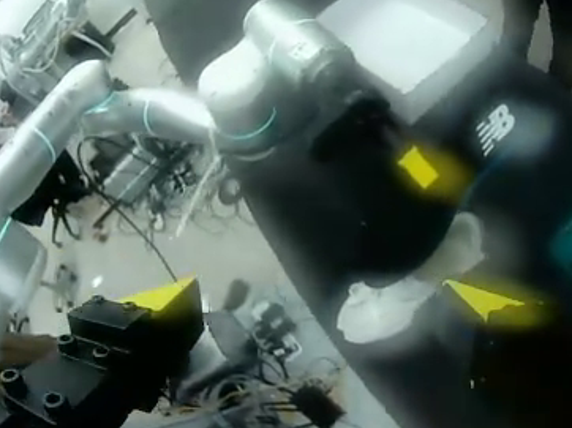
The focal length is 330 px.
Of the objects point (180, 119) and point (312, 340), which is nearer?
point (180, 119)

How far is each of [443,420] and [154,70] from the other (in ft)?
10.913

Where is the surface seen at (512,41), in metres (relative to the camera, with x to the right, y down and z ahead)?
(0.878, -0.649, 0.947)

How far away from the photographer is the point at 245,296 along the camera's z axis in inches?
61.93

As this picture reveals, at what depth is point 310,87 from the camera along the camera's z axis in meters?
0.396

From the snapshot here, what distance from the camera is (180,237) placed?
1899mm

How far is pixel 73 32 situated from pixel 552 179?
4.746m

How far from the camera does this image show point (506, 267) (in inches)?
18.86

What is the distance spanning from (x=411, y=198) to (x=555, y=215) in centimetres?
37.2

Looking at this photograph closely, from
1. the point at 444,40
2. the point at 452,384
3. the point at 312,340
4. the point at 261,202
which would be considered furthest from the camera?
the point at 312,340

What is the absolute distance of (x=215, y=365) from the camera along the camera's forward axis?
116.6 cm

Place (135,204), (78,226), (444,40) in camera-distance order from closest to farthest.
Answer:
(444,40)
(135,204)
(78,226)

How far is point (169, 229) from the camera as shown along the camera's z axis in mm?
1962

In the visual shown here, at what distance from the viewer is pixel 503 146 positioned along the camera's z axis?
0.277 m

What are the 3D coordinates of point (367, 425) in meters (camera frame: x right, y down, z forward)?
(0.277, 0.825, 1.065)

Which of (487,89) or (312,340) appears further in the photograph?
(312,340)

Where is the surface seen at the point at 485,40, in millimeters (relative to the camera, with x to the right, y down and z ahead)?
(428, -365, 551)

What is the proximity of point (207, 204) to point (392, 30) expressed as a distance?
1.472 metres

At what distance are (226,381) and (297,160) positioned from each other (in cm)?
96.8

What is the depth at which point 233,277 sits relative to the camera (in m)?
1.644

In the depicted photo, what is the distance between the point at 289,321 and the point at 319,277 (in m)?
0.748

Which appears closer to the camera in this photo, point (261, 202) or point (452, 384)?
point (452, 384)

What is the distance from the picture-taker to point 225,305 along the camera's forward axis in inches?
63.34
